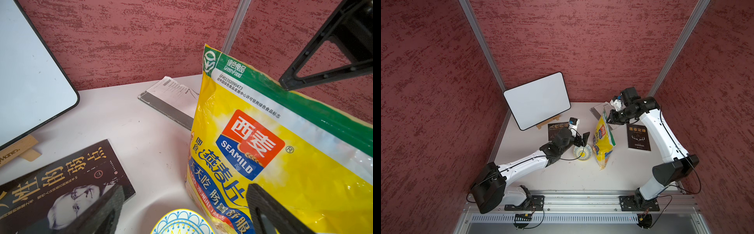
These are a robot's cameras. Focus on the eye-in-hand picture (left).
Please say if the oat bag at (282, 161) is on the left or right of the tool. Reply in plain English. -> Aligning the TCP with the oat bag at (282, 161) requires a shift to the right.
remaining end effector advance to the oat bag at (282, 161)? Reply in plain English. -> Along where the gripper points, the separation between its tips and the oat bag at (282, 161) is 5 cm.
